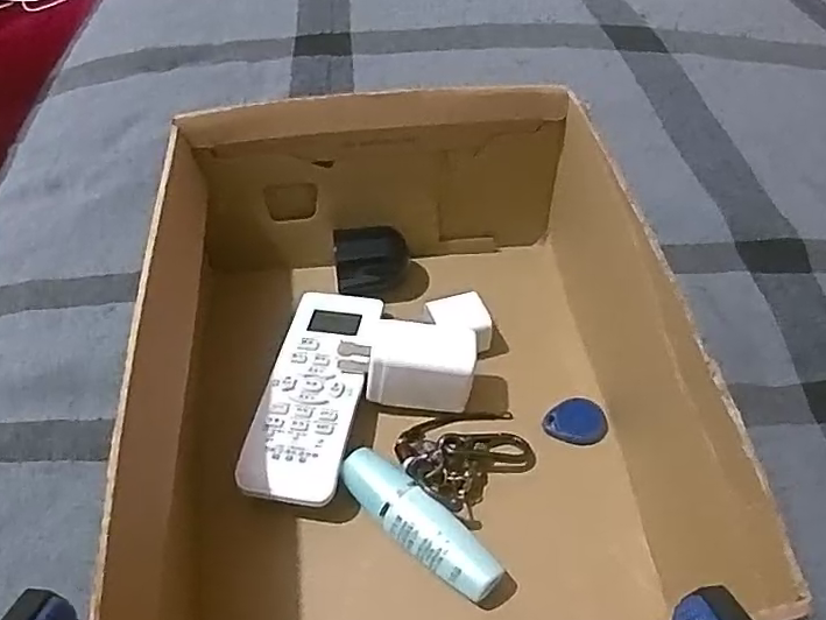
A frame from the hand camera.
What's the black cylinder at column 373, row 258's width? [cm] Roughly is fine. approx. 4 cm
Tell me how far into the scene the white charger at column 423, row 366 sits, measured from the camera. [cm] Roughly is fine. approx. 34 cm
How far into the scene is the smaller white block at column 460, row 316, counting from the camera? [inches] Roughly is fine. approx. 15 in
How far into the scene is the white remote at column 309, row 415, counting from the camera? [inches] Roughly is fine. approx. 14 in
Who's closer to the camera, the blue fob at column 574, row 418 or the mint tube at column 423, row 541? the mint tube
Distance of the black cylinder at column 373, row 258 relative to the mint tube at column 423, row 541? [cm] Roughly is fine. approx. 17 cm
